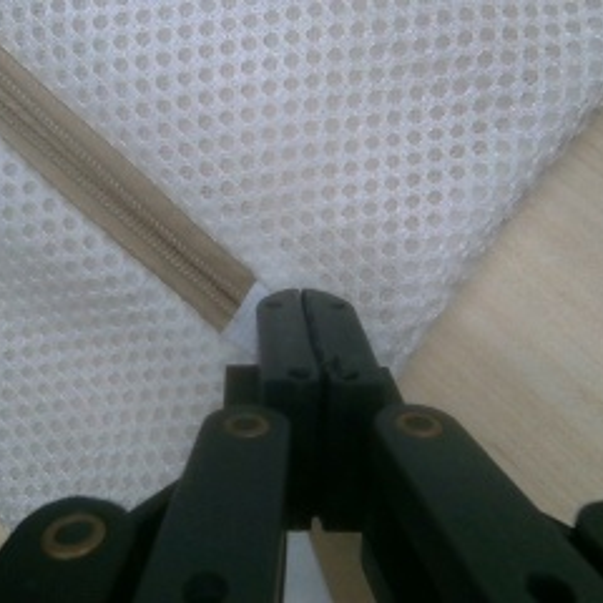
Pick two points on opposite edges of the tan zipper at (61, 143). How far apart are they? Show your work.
Real span ≈ 1.4 cm
Edges: (38, 169), (82, 120)
Apparent span = √((82 − 38)² + (169 − 120)²) = 66 px
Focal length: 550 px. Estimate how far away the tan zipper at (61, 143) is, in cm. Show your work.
Depth = focal length × real span ÷ apparent span = 550 × 1.4 ÷ 66 = 11.7 cm
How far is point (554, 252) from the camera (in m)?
0.105
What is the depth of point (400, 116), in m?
0.105
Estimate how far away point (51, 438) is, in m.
0.106
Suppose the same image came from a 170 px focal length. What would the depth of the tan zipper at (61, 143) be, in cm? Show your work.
Depth = focal length × real span ÷ apparent span = 170 × 1.4 ÷ 66 = 3.6 cm
